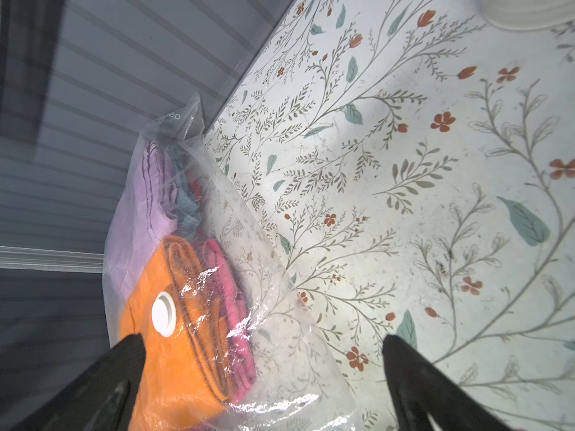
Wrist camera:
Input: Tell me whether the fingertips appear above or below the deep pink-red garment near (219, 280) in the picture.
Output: below
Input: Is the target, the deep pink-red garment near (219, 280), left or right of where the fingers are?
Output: left
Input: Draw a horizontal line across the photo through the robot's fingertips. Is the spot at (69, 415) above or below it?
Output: below
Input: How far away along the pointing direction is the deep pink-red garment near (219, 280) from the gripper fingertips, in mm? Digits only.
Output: 211
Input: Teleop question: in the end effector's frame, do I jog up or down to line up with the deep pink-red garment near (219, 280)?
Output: down
